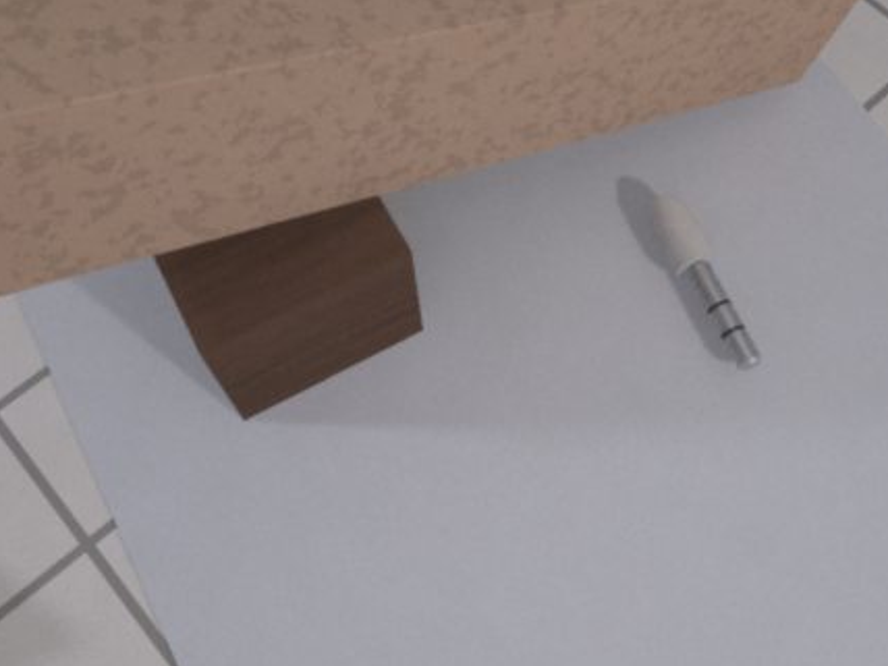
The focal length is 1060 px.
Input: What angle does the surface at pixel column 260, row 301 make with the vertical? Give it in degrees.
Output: 90 degrees.
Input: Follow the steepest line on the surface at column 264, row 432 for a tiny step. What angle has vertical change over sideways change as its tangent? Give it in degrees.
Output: 0 degrees.
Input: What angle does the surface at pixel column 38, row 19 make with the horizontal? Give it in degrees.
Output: 19 degrees.
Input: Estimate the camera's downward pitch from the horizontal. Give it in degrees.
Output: 67 degrees.
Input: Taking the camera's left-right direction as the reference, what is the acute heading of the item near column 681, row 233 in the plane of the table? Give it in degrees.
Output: 69 degrees.
